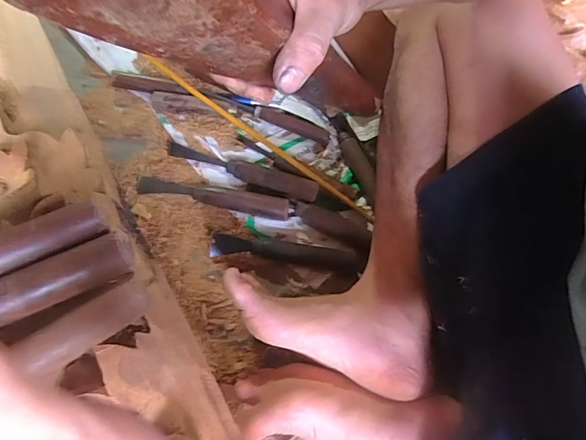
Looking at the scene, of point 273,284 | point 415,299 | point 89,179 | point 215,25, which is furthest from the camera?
point 273,284

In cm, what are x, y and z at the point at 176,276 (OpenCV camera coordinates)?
(-14.3, 6.7, 48.3)

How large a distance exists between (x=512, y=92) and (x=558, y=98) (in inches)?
1.60

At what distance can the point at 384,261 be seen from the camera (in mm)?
432

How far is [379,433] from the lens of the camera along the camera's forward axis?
1.226ft

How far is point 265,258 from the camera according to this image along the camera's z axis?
20.17 inches

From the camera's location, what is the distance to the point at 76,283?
24.8 centimetres

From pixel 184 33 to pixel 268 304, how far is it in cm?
28.1

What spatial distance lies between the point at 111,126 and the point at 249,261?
298 mm

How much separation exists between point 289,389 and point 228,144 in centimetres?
35.1

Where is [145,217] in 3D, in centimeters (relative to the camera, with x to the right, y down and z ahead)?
(-18.9, -0.3, 50.2)

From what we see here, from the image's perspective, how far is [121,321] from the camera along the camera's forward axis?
0.819ft

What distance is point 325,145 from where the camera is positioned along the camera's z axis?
2.019ft

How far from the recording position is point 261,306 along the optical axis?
40.1 centimetres

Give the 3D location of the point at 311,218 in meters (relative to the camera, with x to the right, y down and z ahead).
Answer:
(0.022, -0.002, 0.537)

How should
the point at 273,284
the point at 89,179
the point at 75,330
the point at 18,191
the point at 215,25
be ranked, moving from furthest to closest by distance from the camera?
the point at 273,284
the point at 89,179
the point at 18,191
the point at 75,330
the point at 215,25

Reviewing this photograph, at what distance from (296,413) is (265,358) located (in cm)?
8.8

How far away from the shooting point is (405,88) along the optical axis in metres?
0.423

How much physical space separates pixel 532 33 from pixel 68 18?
0.420m

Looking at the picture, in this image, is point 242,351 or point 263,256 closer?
point 242,351

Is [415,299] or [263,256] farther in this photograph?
[263,256]

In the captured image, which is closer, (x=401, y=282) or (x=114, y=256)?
(x=114, y=256)

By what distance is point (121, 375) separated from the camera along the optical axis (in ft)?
0.800
